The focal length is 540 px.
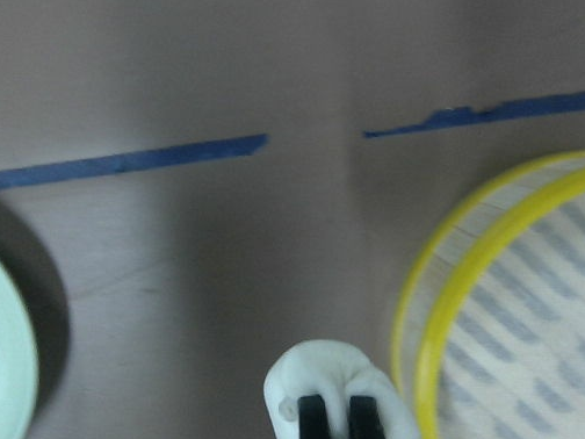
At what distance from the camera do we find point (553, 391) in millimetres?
267

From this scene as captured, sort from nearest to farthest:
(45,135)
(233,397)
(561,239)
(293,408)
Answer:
(293,408), (561,239), (45,135), (233,397)

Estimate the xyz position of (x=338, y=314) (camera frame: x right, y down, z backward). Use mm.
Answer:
(26, 54, -307)

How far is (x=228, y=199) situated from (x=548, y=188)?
15.9 cm

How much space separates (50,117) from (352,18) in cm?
16.5

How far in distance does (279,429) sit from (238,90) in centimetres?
18.8

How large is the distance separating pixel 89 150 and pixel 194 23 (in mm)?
85

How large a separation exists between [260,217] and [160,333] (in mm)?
88

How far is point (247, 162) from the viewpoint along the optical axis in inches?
11.47

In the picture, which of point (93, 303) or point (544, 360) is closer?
point (544, 360)

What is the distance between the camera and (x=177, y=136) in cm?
28.7

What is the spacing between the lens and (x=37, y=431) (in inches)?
12.12

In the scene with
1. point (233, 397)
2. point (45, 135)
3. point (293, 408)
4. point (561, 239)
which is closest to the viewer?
point (293, 408)

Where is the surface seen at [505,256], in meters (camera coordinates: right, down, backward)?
(0.103, 0.018, -0.259)

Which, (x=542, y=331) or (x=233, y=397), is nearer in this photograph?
(x=542, y=331)

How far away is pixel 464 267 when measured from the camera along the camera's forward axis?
243 mm

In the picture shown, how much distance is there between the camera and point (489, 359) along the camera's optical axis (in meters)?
0.264

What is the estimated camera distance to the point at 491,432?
0.267 m

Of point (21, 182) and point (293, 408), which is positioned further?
point (21, 182)

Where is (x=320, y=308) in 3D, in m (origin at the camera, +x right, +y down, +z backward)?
(0.016, 0.051, -0.306)

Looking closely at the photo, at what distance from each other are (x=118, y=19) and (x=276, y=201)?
12.3 centimetres

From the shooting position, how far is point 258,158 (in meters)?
0.291

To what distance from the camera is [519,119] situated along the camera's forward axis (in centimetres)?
29.5
